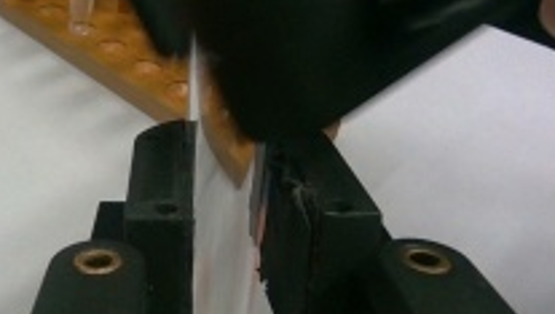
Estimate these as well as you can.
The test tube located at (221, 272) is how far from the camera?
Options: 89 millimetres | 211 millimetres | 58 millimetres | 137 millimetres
89 millimetres
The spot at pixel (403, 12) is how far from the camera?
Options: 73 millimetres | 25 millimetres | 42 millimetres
73 millimetres
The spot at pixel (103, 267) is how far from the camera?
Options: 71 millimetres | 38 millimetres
71 millimetres
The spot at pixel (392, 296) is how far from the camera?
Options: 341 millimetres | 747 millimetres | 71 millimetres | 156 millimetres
71 millimetres
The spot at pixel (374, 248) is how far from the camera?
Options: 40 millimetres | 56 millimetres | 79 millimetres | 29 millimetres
79 millimetres
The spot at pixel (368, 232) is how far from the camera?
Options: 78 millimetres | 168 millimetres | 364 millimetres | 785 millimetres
78 millimetres
